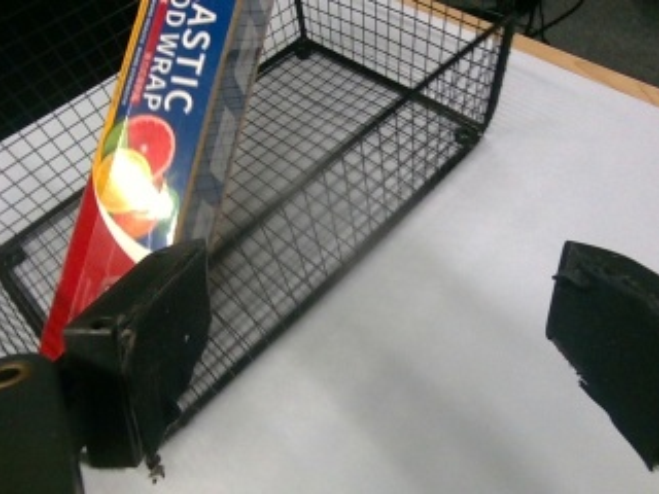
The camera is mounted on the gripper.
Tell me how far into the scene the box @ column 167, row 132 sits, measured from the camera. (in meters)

0.216 m

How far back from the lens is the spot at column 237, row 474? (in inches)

9.1 in

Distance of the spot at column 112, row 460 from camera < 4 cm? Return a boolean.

false

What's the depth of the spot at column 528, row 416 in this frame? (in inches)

9.1 in

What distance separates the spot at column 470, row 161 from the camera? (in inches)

12.9 in

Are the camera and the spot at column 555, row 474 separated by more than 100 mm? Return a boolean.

true

